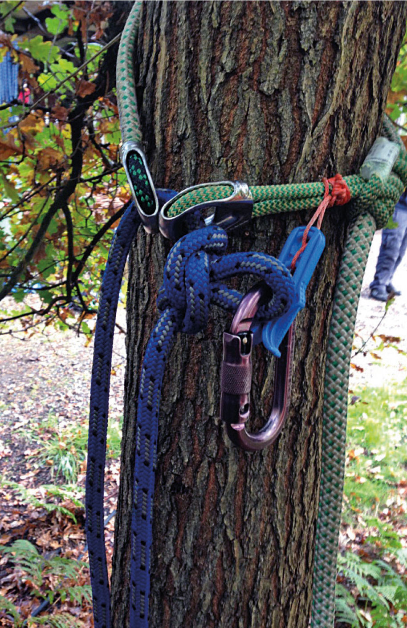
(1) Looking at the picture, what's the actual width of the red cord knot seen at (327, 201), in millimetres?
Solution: 18 mm.
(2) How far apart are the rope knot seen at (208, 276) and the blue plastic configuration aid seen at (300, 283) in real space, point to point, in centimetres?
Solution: 6.4 cm.
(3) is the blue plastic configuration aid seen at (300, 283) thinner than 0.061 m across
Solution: Yes.
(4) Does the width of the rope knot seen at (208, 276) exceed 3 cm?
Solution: Yes.
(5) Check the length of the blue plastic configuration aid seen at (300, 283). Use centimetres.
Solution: 9.0 cm.
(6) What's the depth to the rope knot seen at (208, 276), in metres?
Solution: 0.432 m.
